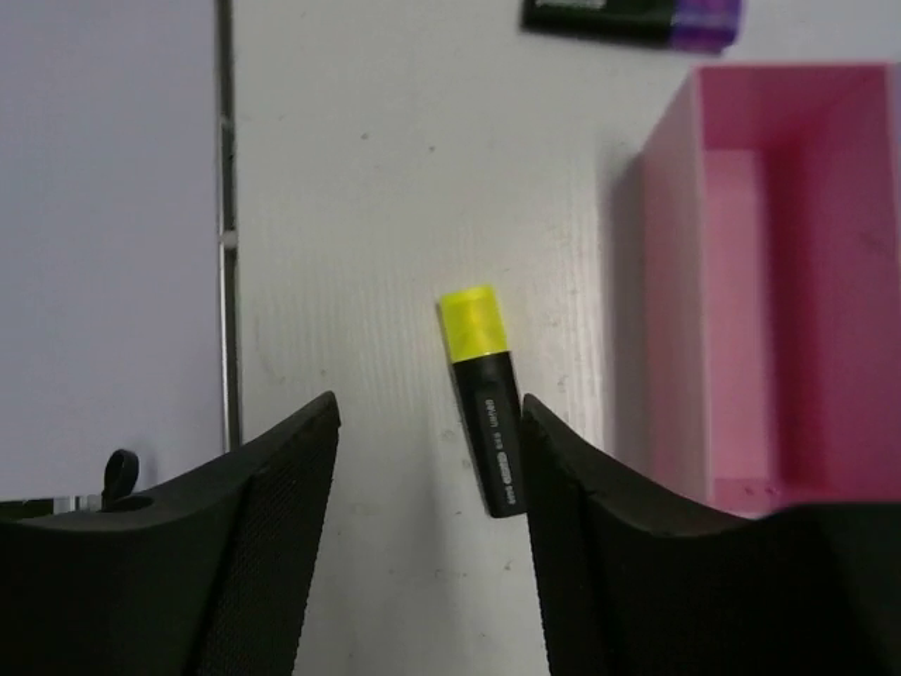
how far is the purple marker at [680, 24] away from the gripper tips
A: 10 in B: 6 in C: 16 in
A

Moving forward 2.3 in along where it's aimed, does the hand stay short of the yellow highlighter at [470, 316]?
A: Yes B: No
A

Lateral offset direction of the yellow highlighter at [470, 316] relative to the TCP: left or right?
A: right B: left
A

